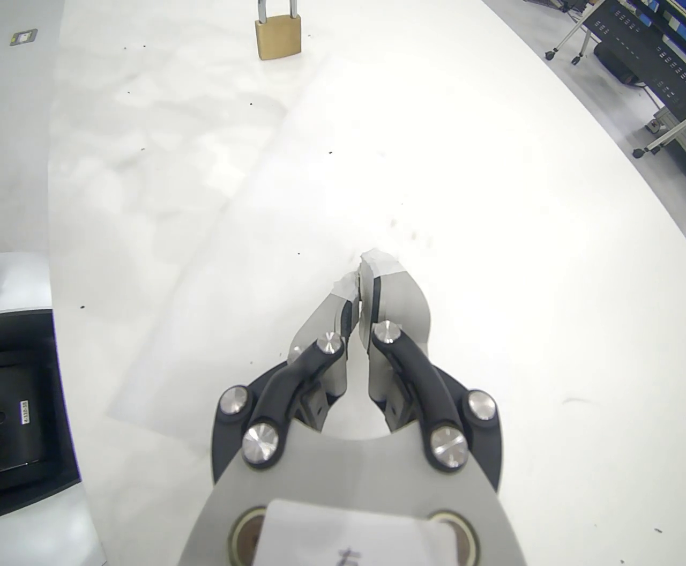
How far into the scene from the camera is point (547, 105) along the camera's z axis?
31.3cm

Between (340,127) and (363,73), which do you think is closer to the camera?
(340,127)

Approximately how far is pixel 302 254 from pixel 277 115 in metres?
0.14

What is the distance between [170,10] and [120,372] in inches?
15.12

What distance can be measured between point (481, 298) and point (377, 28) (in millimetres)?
350

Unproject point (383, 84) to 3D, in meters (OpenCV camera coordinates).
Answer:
(0.040, -0.199, 0.266)

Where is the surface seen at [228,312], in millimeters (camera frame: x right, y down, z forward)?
(-76, 28, 162)

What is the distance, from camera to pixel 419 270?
195 millimetres

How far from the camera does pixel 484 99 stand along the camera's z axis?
28.9cm

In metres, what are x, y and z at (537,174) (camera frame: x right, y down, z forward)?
(0.201, -0.100, 0.260)

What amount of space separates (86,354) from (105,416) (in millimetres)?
40

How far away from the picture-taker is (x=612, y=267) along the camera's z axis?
0.768 ft

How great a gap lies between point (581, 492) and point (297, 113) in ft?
1.23

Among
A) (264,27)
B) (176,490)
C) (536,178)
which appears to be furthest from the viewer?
(536,178)

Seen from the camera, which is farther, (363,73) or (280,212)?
(363,73)

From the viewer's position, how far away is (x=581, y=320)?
0.677 feet

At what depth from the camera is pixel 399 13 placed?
329mm

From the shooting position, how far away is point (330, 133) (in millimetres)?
229

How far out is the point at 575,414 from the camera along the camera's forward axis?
17.8cm

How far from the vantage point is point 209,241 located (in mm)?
176

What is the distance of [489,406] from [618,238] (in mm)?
311

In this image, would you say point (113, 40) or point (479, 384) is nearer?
point (479, 384)

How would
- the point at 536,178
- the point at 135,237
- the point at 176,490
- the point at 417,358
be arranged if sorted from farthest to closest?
the point at 536,178, the point at 135,237, the point at 176,490, the point at 417,358
